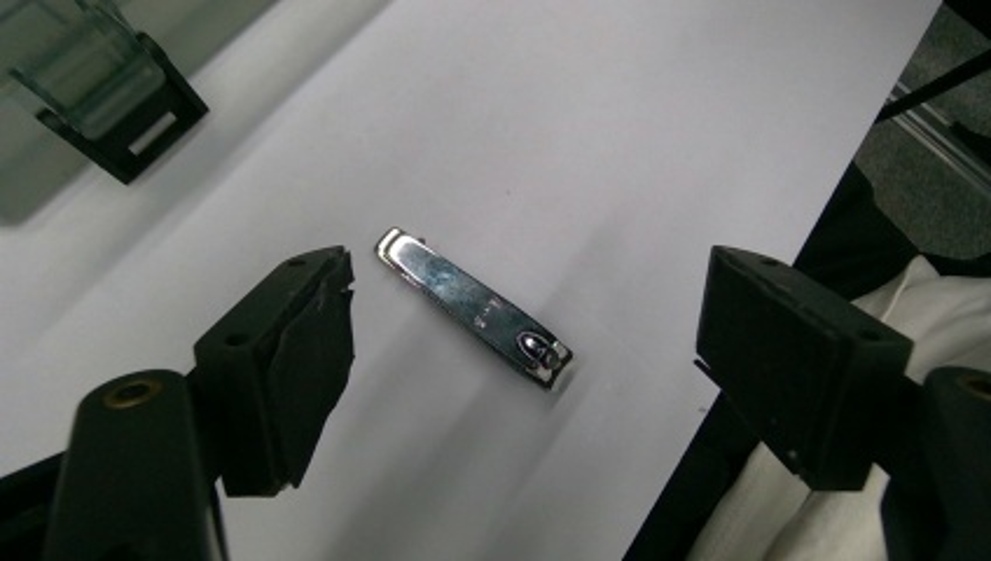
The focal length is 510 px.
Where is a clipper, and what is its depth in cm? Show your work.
Position in the image: (473, 307)
Edge pixels: (388, 232), (562, 375)
Size in pixels = √((562 − 388)² + (375 − 232)²) = 225 px
True size ≈ 5.7 cm
Distance from the camera = focal length × true size ÷ size in pixels = 510 × 5.7 ÷ 225 = 12.9 cm
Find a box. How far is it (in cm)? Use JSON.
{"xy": [111, 99], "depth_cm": 10.3}
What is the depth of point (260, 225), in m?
0.127
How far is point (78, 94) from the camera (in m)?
0.098
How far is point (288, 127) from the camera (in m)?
0.134
